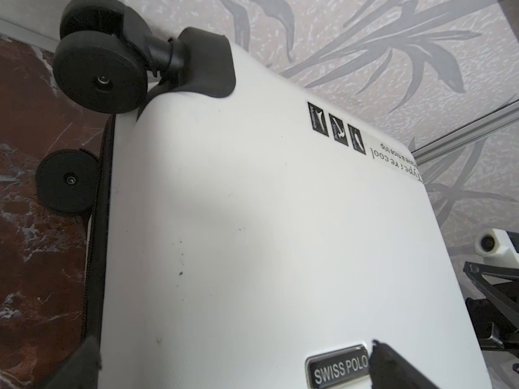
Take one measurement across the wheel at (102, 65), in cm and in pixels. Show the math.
True size ≈ 4.6 cm
Edges: (91, 109), (110, 35)
Size in the image = √((110 − 91)² + (109 − 35)²) = 76 px
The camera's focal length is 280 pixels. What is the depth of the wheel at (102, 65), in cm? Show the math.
Depth = focal length × true size ÷ size in the image = 280 × 4.6 ÷ 76 = 16.9 cm
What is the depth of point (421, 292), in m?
0.24
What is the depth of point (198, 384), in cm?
10.8
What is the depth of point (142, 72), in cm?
17.0
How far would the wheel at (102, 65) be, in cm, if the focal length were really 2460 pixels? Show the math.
Depth = focal length × true size ÷ size in the image = 2460 × 4.6 ÷ 76 = 148.9 cm
